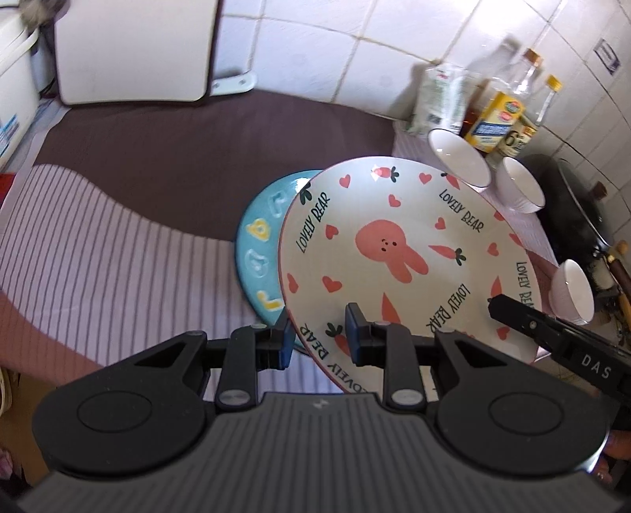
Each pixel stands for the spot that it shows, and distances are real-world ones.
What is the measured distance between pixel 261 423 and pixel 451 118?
548mm

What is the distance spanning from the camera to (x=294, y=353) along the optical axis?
25.6 centimetres

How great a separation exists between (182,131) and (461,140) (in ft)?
1.407

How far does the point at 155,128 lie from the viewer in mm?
335

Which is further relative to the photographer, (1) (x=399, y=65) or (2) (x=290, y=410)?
(1) (x=399, y=65)

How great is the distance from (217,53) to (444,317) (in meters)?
0.463

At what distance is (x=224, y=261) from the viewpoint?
27.9 centimetres

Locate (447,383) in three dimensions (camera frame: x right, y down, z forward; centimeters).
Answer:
(3.8, 4.1, 7.4)

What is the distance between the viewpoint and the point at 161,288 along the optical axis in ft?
0.811

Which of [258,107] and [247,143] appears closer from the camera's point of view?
[247,143]

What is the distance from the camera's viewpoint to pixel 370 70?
0.423 m

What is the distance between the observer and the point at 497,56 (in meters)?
0.375

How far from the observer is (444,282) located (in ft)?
0.629

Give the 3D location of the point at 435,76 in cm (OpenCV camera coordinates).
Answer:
(19.7, -28.1, 40.6)

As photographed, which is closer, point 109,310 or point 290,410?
point 290,410

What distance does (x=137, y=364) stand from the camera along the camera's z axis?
2.65 inches

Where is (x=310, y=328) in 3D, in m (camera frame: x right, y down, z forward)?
(-0.004, 0.040, 0.139)

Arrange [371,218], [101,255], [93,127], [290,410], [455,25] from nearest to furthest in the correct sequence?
[290,410]
[371,218]
[101,255]
[93,127]
[455,25]

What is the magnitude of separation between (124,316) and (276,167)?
24.5 cm

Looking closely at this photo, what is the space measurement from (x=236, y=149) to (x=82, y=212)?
0.210 meters

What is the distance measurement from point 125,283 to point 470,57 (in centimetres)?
59.9

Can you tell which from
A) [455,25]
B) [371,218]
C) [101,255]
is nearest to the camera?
[371,218]

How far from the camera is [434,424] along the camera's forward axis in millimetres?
52
